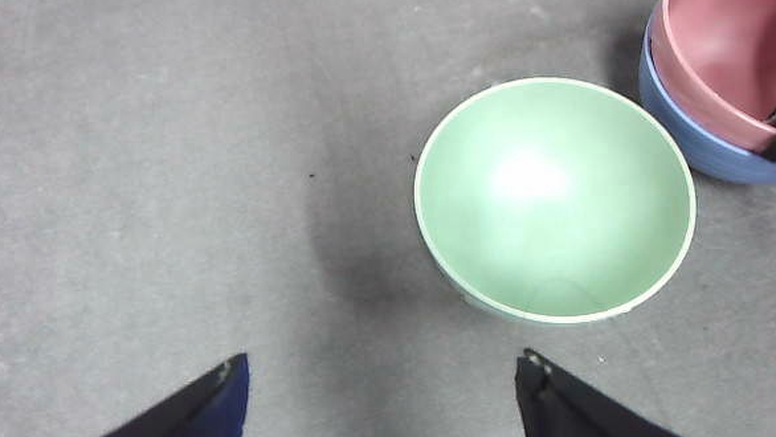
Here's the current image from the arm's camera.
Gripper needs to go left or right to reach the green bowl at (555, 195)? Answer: Right.
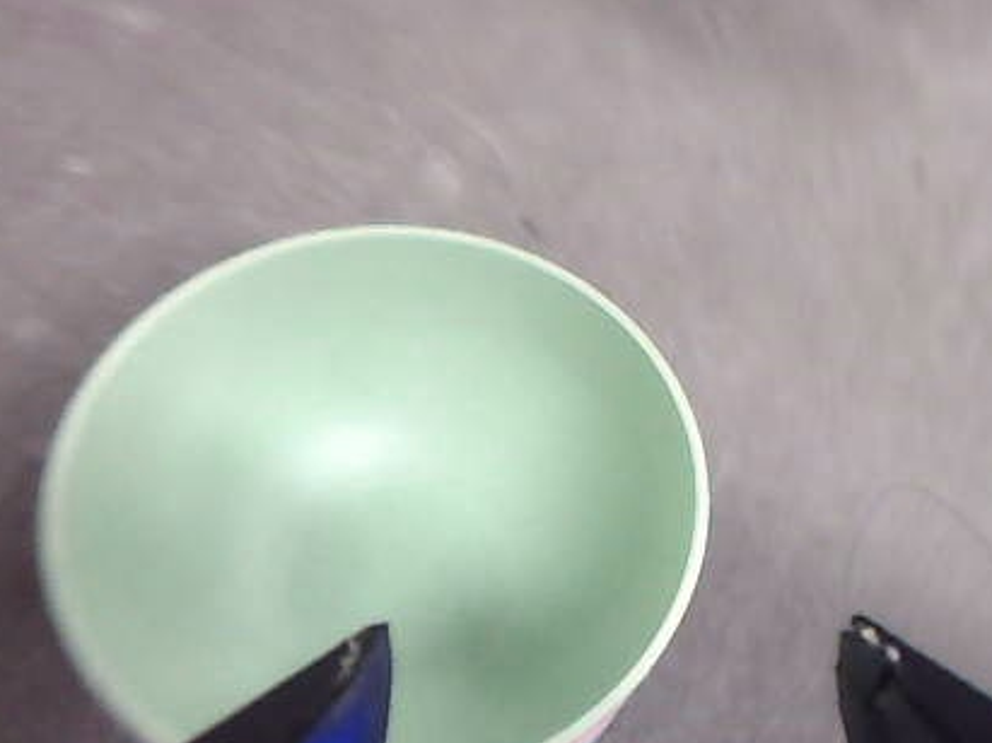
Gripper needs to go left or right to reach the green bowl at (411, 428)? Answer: Left.
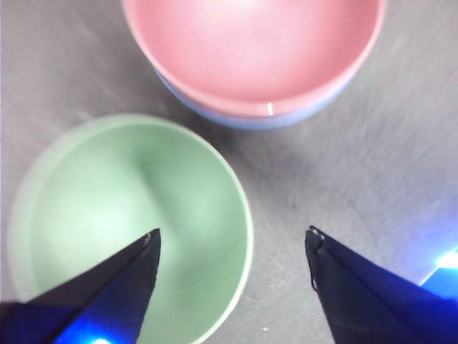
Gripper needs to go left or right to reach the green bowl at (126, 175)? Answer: Left.
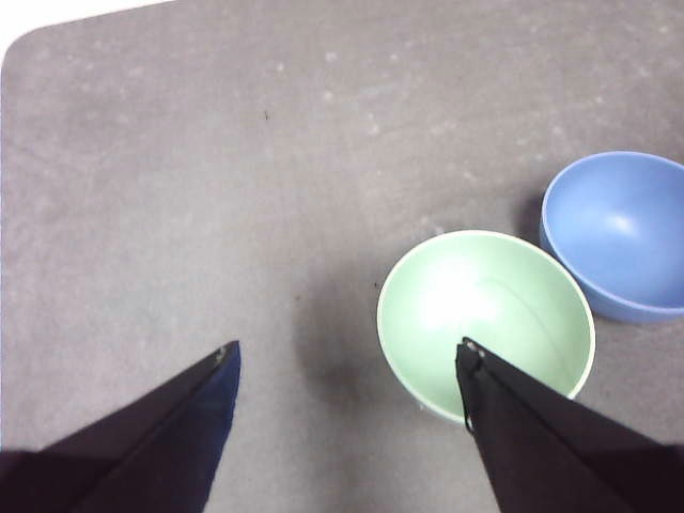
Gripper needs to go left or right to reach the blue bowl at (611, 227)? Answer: Right.
